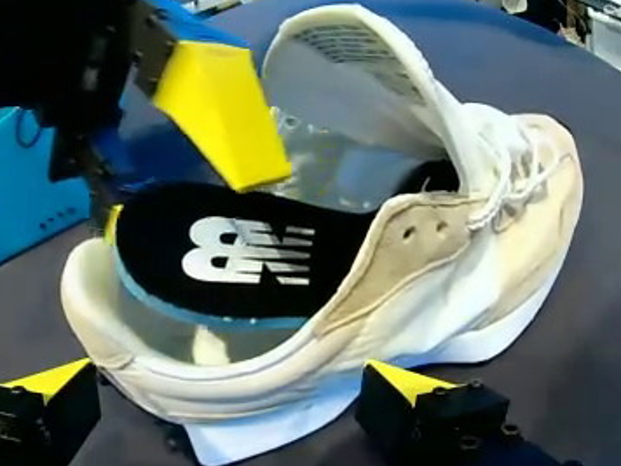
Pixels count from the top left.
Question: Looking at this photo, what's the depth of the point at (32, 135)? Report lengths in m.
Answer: Approximately 0.251 metres

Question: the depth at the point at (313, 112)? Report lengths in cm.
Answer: Approximately 13.6 centimetres

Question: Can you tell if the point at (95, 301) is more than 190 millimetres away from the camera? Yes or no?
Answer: No

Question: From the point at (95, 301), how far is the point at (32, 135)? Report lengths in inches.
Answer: Approximately 10.0 inches

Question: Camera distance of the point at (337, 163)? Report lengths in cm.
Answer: Approximately 16.9 centimetres

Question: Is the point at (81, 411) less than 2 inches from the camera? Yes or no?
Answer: No

